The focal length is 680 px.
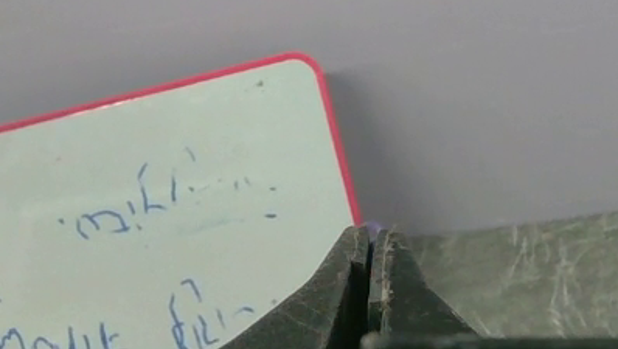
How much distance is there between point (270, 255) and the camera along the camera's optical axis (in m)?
0.581

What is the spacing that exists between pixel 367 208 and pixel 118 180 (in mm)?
261

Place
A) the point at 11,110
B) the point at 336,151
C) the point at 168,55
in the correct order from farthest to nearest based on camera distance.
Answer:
the point at 11,110 → the point at 168,55 → the point at 336,151

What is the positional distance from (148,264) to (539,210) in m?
0.406

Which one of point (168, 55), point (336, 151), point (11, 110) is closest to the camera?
point (336, 151)

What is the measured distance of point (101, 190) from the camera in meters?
0.596

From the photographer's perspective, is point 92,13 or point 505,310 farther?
point 505,310

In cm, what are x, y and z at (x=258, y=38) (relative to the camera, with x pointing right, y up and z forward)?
(-4.2, 12.1, 60.6)

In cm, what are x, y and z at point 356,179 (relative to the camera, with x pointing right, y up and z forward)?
(5.1, -0.5, 70.2)

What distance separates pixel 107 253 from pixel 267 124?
0.569 feet

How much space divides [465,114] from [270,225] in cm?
21.7

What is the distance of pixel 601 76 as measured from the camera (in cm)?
60.2

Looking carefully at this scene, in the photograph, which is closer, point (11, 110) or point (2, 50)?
point (2, 50)

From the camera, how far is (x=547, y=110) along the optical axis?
63.1 cm

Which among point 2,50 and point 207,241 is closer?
point 207,241

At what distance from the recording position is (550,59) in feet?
1.954

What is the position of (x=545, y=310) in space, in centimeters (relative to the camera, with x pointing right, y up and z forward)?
(23.2, -13.4, 63.5)

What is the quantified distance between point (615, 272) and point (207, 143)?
1.370ft

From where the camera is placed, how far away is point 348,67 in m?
0.618

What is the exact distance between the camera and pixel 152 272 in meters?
0.594

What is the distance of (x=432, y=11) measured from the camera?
575 mm

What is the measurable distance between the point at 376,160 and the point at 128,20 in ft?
0.872

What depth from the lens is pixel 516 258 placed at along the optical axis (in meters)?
0.692
